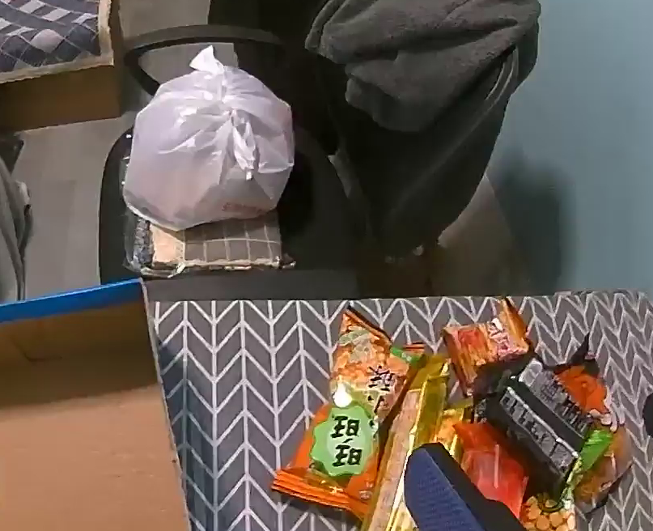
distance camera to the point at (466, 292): 46 in.
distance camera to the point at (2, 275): 41 in.
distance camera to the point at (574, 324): 21 in.
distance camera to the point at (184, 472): 15 in.
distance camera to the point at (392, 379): 16 in.
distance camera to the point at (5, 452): 14 in.
